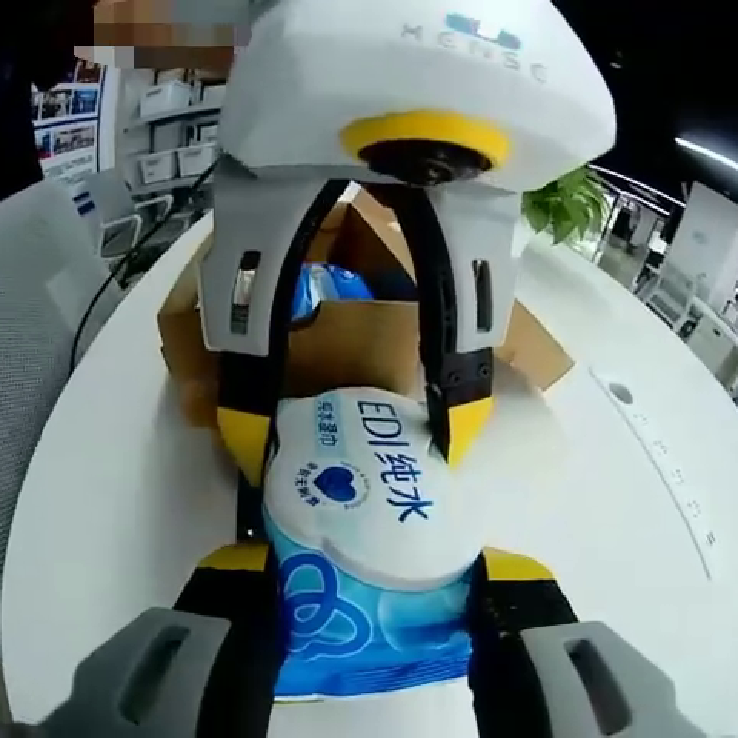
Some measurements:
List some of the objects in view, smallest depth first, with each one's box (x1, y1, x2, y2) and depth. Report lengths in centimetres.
1. brown cardboard box: [157, 191, 573, 427]; 18.1 cm
2. green potted plant: [521, 166, 607, 244]; 44.6 cm
3. white storage bin: [140, 151, 177, 184]; 148.1 cm
4. white storage bin: [177, 145, 214, 177]; 153.2 cm

